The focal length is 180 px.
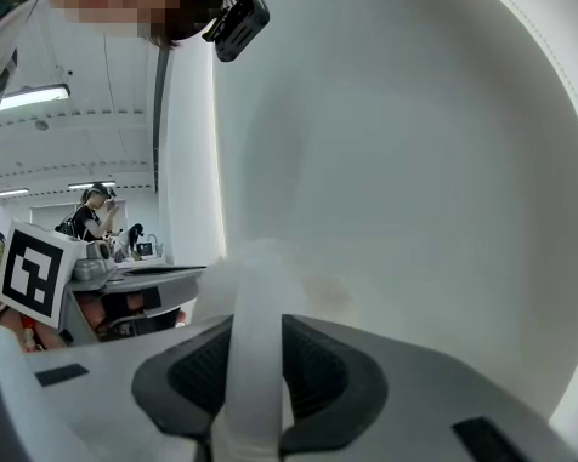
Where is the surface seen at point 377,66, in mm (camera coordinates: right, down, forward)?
(112, -194, 165)

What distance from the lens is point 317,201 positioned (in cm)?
28.4

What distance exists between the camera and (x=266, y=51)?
1.036 ft

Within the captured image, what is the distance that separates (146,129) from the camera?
1889mm

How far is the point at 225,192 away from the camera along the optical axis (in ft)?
1.86

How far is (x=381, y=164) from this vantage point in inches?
7.71

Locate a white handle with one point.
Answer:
(256, 349)

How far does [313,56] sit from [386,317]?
401mm

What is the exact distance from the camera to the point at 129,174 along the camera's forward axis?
9.690 feet

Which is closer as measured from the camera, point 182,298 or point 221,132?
point 182,298

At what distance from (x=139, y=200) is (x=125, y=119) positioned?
287.1cm

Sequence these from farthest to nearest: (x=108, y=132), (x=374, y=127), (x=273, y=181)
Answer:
1. (x=108, y=132)
2. (x=273, y=181)
3. (x=374, y=127)

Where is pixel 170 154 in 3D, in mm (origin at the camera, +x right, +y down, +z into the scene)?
(-464, -304, 601)

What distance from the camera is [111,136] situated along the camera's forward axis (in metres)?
1.83

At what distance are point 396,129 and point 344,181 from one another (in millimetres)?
92

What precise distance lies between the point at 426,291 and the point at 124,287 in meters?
0.28

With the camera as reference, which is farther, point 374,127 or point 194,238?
point 194,238

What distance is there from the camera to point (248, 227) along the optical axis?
47.7 cm
